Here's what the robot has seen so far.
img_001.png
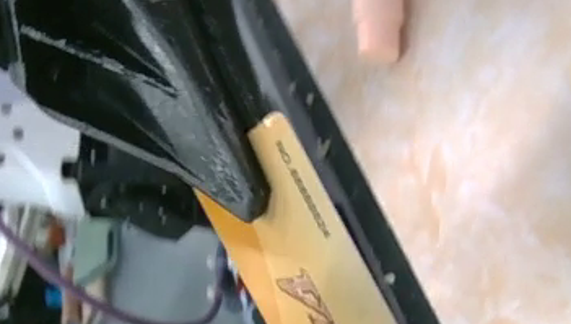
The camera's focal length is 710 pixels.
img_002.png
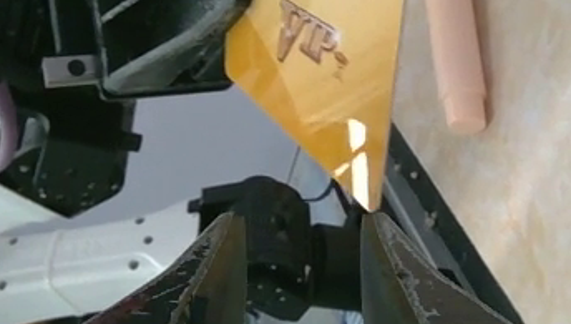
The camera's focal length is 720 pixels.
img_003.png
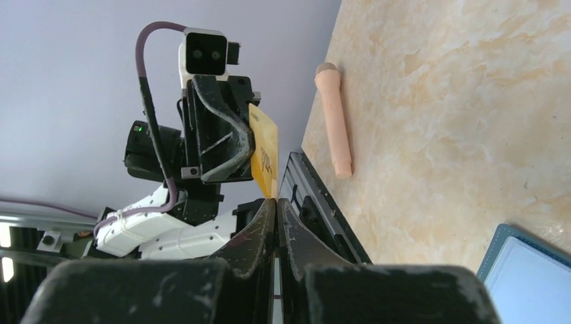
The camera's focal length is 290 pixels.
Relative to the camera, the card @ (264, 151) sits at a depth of 7.2in.
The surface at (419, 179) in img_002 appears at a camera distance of 21.5in.
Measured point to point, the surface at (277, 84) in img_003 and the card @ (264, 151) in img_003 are 22.4in apart.
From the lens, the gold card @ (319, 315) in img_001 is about 7.0in away.
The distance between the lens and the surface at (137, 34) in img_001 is 7.1in.
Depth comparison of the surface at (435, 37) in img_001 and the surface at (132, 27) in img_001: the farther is the surface at (435, 37) in img_001.
